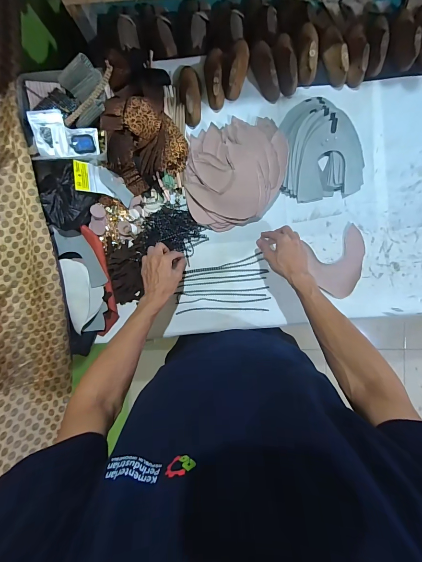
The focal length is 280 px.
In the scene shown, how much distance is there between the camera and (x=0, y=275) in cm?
63.7

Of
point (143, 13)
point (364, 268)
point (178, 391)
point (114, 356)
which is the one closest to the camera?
point (178, 391)

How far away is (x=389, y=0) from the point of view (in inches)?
30.82

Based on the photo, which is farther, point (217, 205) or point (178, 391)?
point (217, 205)

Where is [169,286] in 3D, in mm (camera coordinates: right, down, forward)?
(-88, 13, 588)

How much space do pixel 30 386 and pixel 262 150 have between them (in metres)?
0.778

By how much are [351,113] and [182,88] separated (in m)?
0.416

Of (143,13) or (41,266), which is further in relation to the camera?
(143,13)

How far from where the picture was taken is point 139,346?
493mm

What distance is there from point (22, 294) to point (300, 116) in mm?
769

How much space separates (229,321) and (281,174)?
1.225 ft

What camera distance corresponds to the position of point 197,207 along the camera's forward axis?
26.74 inches

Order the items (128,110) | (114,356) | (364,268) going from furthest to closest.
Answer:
(364,268), (128,110), (114,356)

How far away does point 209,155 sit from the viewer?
656 mm

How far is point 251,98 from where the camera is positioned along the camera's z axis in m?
0.680

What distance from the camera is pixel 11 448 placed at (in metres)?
0.620

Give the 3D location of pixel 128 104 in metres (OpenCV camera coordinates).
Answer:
(-0.185, -0.398, 0.618)

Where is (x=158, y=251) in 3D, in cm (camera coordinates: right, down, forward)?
(-11.8, -6.6, 61.6)

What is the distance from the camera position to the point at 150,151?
24.43 inches

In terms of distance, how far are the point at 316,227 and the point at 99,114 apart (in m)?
0.581

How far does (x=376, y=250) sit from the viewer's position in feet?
2.238

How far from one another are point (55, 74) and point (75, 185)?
0.260 m

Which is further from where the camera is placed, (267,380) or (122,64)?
(122,64)
